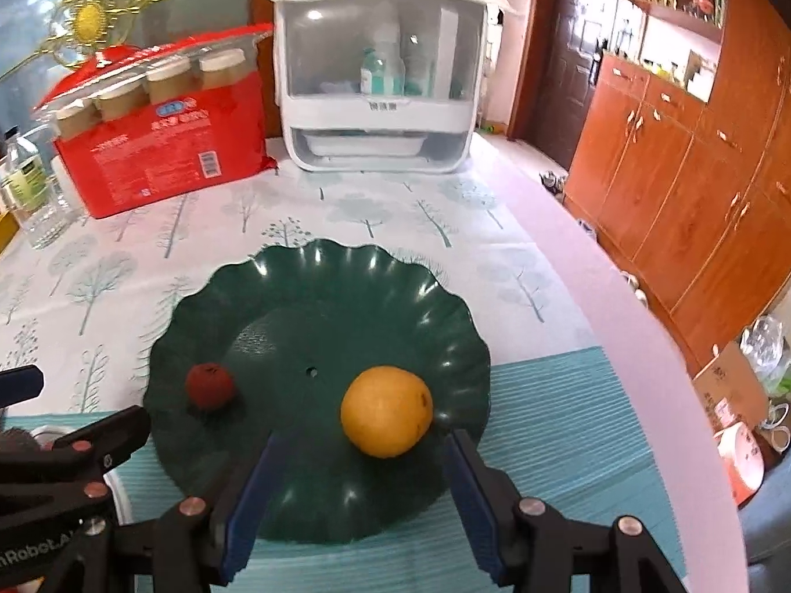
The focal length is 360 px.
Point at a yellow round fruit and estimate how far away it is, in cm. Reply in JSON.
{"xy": [386, 410], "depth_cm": 18.6}
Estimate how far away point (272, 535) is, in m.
0.165
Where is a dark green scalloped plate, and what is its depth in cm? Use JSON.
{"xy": [360, 281], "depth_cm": 29.0}
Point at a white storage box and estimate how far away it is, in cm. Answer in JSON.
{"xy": [377, 78], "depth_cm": 33.8}
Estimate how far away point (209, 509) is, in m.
0.073
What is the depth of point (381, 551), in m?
0.182
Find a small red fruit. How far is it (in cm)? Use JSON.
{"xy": [209, 386], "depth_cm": 21.1}
